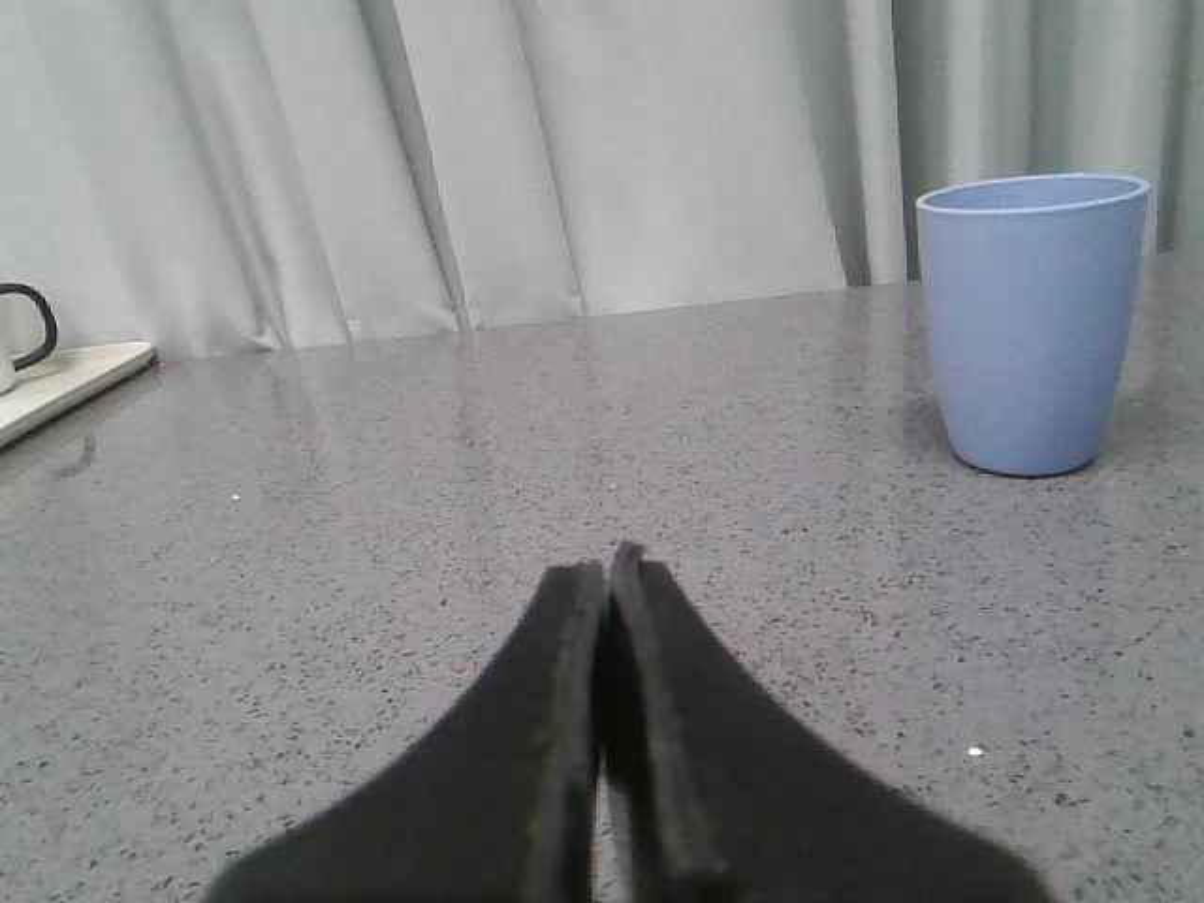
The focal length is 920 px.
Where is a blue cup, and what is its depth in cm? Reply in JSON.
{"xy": [1029, 262], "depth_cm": 31.8}
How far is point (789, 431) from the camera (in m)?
0.434
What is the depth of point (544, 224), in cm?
67.4
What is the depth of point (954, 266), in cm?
33.7
